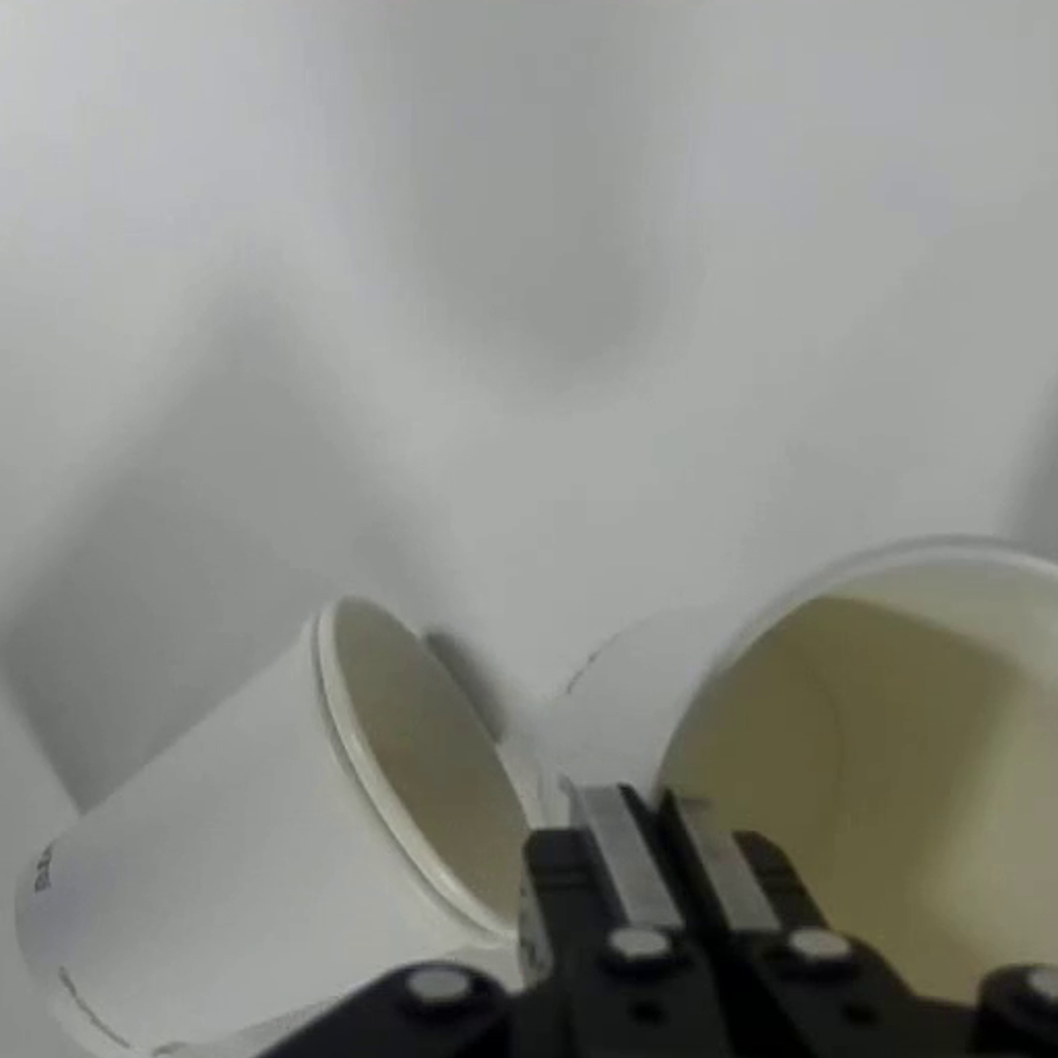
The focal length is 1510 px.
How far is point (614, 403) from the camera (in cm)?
32.8
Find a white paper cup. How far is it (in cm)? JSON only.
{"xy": [292, 862], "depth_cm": 25.9}
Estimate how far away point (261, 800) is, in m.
0.261
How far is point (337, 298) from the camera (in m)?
0.325
